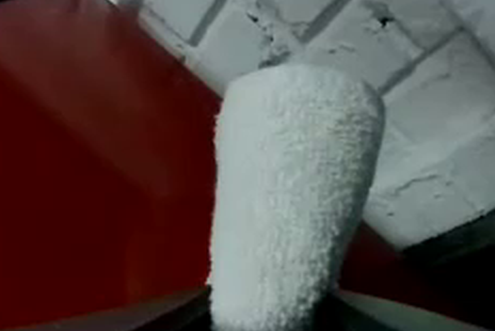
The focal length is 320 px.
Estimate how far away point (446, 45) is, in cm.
18.4
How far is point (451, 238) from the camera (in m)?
0.234
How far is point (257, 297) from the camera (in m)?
0.082
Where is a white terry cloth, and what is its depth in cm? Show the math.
Pixel: (301, 131)
Opposite edges: (290, 330), (302, 67)
Span in the image = √((302 - 290)² + (330 - 67)²) = 263 px
True span ≈ 7.4 cm
Distance from the camera = focal length · true span / span in the image = 320 · 7.4 / 263 = 9.0 cm
